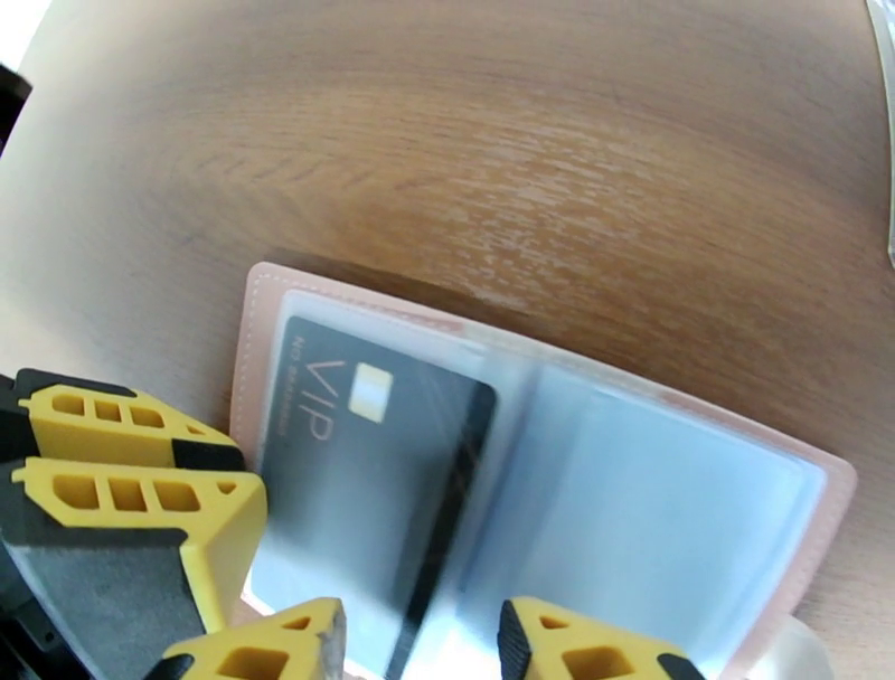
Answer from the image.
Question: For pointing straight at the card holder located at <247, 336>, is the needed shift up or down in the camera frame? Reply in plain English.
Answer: Looks like up.

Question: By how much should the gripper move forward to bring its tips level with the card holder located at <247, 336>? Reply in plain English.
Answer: Close to 5.7 centimetres.

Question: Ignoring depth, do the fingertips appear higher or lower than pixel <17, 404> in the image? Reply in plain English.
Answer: In the image, the fingertips appear lower than pixel <17, 404>.

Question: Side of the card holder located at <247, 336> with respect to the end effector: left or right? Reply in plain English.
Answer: Left, I think.

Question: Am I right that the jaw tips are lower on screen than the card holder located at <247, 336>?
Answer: Yes.

